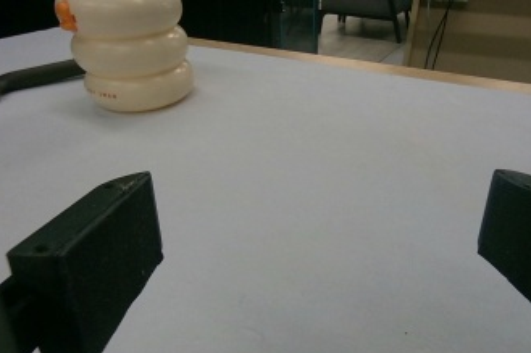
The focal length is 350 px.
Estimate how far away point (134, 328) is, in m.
0.152
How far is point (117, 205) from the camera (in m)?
0.076
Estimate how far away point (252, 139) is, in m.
0.286
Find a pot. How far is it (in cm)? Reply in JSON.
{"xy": [131, 55], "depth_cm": 29.7}
